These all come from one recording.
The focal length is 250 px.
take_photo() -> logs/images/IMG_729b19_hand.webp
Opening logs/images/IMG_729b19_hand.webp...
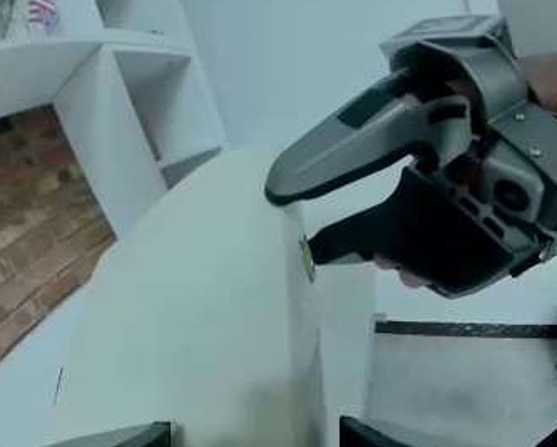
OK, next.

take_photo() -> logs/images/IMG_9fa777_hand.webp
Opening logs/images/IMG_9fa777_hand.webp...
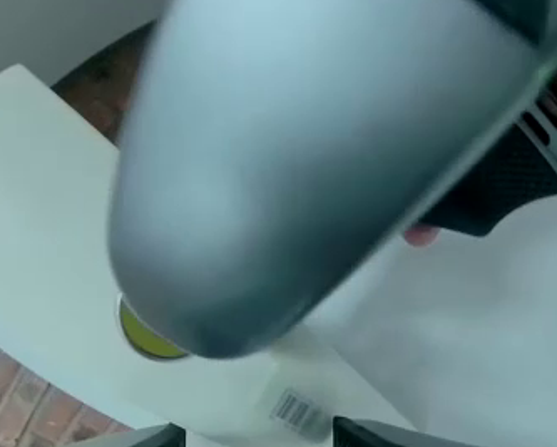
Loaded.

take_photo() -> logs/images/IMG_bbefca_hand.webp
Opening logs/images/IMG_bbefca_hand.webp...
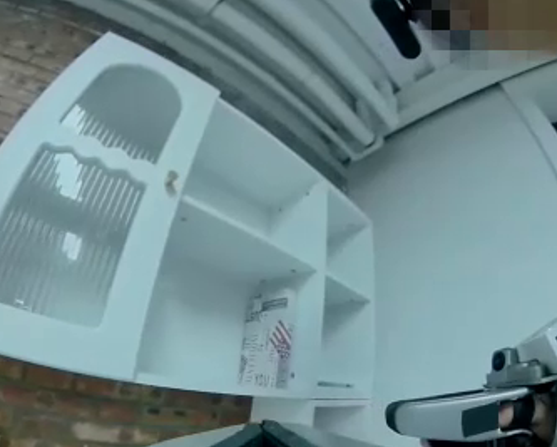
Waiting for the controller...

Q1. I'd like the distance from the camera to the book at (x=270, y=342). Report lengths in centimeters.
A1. 58.0 centimeters

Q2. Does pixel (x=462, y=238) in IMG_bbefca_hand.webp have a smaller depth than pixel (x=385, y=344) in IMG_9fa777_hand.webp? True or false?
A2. false

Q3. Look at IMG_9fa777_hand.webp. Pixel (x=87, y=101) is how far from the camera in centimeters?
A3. 32.7 centimeters

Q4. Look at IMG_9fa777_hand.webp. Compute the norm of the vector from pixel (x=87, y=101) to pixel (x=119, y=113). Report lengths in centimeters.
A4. 5.3 centimeters

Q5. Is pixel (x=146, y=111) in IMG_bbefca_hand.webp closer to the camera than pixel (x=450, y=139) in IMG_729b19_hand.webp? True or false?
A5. false

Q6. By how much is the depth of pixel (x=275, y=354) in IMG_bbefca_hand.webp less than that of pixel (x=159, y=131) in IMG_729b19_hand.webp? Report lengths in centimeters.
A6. 17.2 centimeters

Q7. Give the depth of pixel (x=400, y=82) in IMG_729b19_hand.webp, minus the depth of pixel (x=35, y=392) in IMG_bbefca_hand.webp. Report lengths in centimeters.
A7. -20.0 centimeters

